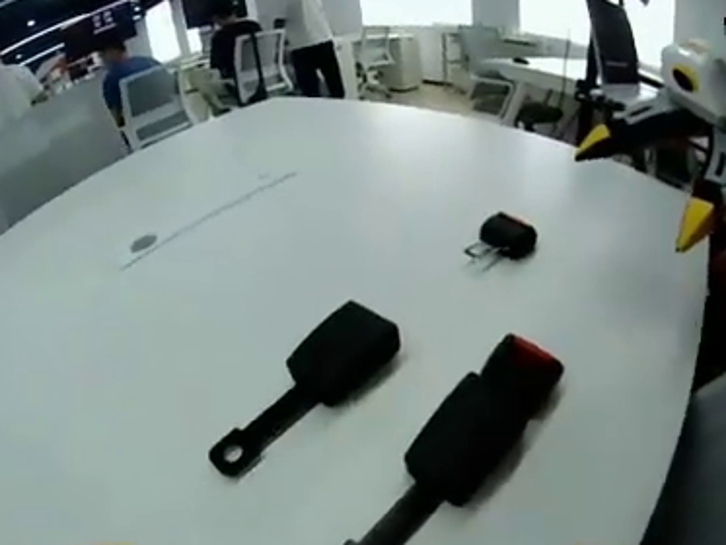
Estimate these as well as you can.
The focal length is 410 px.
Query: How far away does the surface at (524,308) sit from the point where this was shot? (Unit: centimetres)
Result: It's about 33.1cm away.
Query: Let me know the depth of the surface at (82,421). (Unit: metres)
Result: That's 0.255m.
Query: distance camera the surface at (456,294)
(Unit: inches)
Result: About 13.7in.
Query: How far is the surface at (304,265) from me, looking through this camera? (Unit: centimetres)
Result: 39.2cm or so.
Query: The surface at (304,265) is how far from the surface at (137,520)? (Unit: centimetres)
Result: It's about 26.6cm.
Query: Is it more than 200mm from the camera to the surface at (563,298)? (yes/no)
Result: yes
